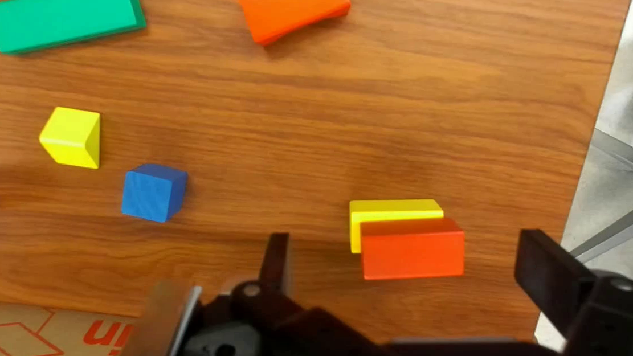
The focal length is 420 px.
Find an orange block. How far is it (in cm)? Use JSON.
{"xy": [412, 248], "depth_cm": 26.2}
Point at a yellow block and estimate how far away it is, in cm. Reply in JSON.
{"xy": [70, 133], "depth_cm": 28.0}
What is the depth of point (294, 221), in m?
0.317
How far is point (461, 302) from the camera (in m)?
0.336
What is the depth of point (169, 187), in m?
0.275
